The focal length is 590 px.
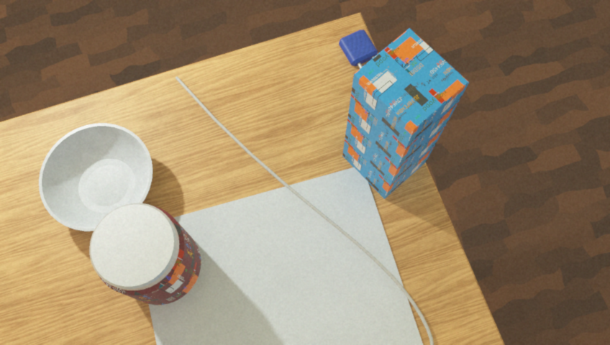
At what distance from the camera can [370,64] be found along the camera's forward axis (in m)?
0.49

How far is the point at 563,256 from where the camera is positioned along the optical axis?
127.2 centimetres

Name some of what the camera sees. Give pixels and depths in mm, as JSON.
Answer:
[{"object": "box", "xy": [399, 111], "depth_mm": 473}, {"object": "bowl", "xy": [94, 175], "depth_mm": 666}, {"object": "jar", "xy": [144, 254], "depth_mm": 525}, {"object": "plug", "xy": [357, 48], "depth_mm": 702}]

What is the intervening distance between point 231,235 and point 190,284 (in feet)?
0.23

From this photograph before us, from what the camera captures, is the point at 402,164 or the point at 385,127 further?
the point at 402,164

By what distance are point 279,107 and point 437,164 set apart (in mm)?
731

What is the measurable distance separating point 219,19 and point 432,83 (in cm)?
108.7

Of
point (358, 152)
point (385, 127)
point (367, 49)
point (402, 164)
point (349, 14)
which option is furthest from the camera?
point (349, 14)

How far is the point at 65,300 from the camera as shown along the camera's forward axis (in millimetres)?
626

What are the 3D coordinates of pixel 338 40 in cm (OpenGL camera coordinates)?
(4.1, 16.2, -72.1)

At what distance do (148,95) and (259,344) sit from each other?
31.8 centimetres

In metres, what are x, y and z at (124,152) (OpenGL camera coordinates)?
(-0.204, 0.023, -0.665)

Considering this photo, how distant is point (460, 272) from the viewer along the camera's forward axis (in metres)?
0.63

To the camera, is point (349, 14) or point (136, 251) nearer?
point (136, 251)

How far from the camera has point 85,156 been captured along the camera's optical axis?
2.180 ft

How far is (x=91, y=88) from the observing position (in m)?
1.41

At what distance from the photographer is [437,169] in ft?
4.39

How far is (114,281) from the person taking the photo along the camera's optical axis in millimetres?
518
